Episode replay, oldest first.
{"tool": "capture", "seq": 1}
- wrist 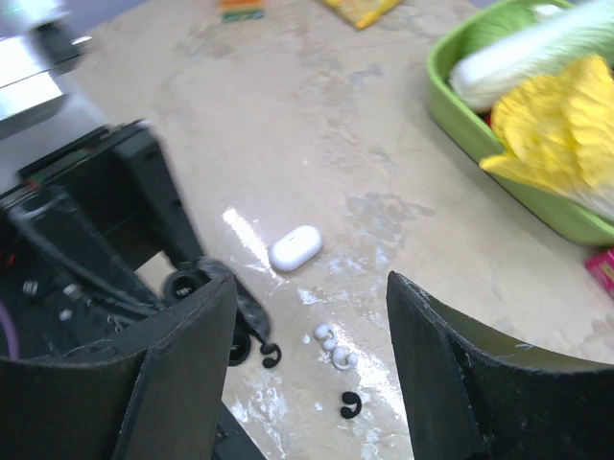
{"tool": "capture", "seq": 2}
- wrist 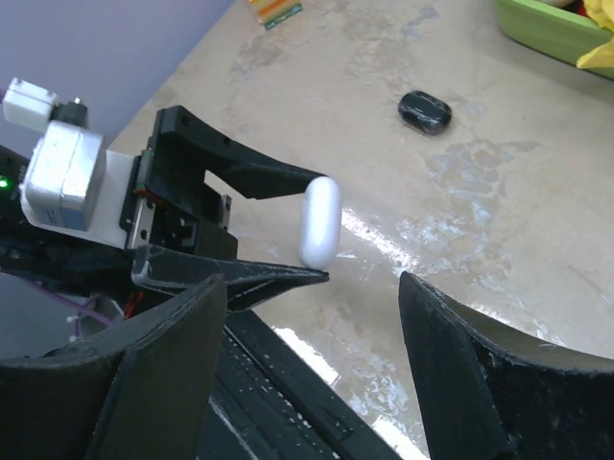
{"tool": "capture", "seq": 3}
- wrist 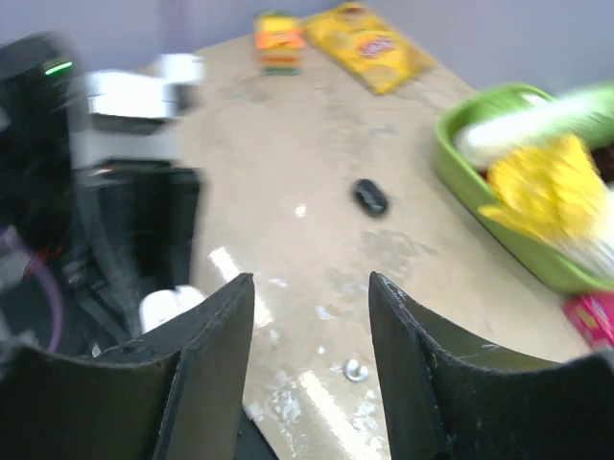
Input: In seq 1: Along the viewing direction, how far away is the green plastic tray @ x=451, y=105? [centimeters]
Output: Its depth is about 46.8 cm.
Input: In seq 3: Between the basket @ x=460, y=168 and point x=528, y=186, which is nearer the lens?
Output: Point x=528, y=186 sits closer.
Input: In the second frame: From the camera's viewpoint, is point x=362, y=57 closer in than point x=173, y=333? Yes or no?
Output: No
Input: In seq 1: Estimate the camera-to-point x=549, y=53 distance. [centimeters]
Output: Approximately 41.3 cm.
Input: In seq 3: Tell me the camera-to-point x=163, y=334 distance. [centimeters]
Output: Estimated at 8.5 cm.
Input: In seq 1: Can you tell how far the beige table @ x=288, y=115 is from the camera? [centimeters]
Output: Approximately 53.7 cm.
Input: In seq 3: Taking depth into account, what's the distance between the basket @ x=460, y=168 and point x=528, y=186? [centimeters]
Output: Close to 10.1 cm.
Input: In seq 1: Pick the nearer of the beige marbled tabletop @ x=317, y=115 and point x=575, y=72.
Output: Point x=575, y=72 is nearer.
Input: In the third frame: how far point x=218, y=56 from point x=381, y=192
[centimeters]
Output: Around 42.3 cm, point to point.
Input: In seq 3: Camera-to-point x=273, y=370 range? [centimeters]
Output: Close to 44.2 cm.
